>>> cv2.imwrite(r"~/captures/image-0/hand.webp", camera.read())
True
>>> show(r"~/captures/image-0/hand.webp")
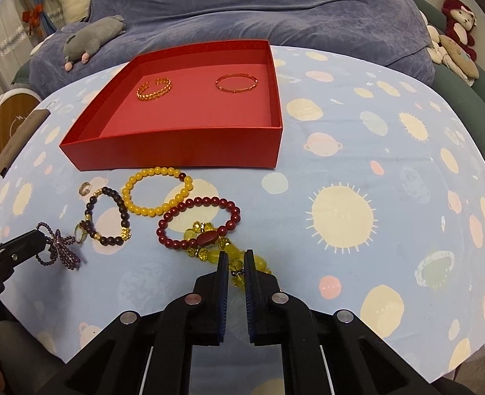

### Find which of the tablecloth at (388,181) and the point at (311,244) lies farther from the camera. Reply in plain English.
Between the tablecloth at (388,181) and the point at (311,244), the object deeper in the scene is the tablecloth at (388,181).

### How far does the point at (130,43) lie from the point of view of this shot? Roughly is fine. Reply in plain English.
Relative to the camera, the point at (130,43) sits at a depth of 69 cm.

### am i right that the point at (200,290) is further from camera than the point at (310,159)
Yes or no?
no

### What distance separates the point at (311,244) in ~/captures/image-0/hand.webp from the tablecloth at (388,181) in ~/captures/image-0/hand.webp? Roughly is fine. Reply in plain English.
The distance of the point at (311,244) in ~/captures/image-0/hand.webp from the tablecloth at (388,181) in ~/captures/image-0/hand.webp is about 12 cm.

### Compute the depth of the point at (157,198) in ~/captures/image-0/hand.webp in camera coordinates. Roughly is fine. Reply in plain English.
Looking through the camera, the point at (157,198) in ~/captures/image-0/hand.webp is about 19 cm away.

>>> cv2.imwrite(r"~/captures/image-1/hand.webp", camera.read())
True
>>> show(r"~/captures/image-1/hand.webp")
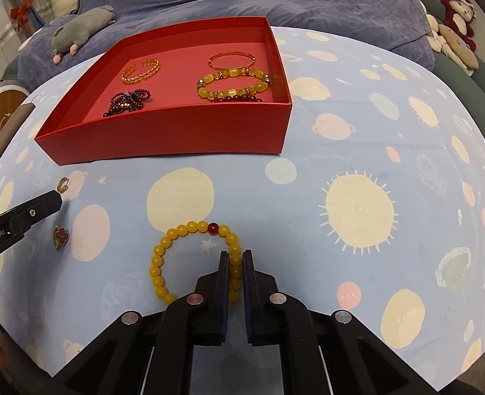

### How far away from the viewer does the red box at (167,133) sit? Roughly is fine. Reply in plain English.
By my estimate, the red box at (167,133) is 14 cm from the camera.

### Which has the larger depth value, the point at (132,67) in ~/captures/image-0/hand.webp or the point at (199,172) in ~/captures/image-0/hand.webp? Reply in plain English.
Depth comparison of the point at (132,67) in ~/captures/image-0/hand.webp and the point at (199,172) in ~/captures/image-0/hand.webp: the farther is the point at (132,67) in ~/captures/image-0/hand.webp.

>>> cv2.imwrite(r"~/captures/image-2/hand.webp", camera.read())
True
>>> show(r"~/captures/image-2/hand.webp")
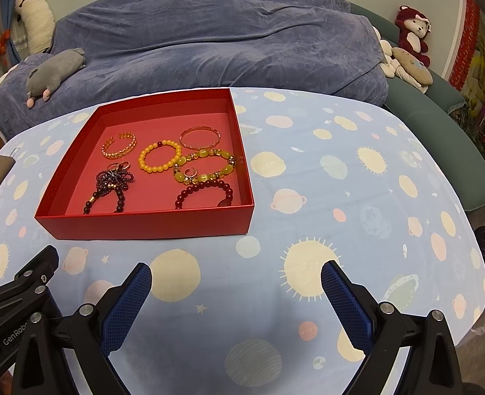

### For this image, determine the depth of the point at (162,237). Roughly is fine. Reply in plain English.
The distance between the lens and the point at (162,237) is 20 cm.

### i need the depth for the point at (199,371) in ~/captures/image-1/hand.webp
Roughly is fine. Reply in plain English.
The distance between the lens and the point at (199,371) in ~/captures/image-1/hand.webp is 10 cm.

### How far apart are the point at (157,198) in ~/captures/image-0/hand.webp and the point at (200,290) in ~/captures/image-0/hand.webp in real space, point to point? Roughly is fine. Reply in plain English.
Taking depth into account, the point at (157,198) in ~/captures/image-0/hand.webp and the point at (200,290) in ~/captures/image-0/hand.webp are 13 cm apart.

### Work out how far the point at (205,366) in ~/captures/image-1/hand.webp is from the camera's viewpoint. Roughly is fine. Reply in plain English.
Relative to the camera, the point at (205,366) in ~/captures/image-1/hand.webp sits at a depth of 10 cm.

